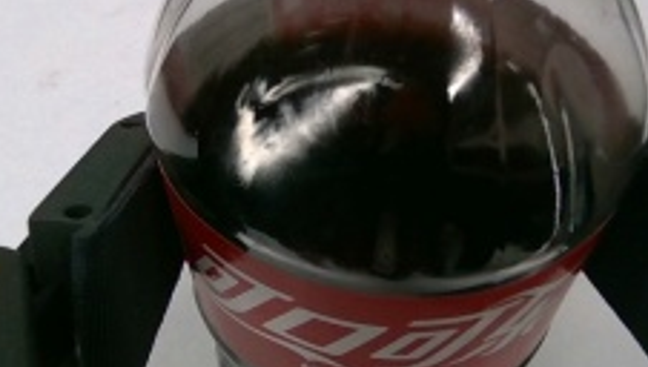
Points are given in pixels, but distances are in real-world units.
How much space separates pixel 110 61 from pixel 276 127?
8.83 inches

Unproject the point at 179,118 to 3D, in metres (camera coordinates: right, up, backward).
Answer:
(-0.018, 0.008, -0.075)

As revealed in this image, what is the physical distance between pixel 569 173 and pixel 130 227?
0.054 metres

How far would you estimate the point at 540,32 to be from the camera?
67 millimetres

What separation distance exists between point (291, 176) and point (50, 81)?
229 mm

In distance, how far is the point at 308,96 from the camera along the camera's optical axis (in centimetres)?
6.7

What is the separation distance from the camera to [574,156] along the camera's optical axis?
0.070 m

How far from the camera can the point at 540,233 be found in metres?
0.069

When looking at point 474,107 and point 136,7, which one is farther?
point 136,7

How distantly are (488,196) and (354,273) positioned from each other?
17 mm

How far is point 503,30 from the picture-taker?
2.60 inches

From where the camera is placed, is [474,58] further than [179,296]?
No

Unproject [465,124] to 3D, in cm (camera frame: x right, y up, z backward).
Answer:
(1.5, 0.6, -6.7)

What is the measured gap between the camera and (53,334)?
2.98 inches

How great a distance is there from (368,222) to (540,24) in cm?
2.9

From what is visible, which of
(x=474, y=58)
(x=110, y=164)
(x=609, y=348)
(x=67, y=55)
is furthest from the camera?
(x=67, y=55)

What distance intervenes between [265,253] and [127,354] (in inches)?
1.06

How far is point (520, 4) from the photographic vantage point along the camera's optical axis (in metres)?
0.066

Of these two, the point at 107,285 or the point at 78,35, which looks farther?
the point at 78,35

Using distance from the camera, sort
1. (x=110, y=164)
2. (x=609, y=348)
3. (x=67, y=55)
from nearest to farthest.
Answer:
1. (x=110, y=164)
2. (x=609, y=348)
3. (x=67, y=55)

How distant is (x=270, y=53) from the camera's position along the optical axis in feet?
0.226

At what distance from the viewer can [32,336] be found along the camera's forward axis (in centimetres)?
6.3

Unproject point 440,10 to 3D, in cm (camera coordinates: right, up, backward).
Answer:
(1.3, 1.9, -6.6)
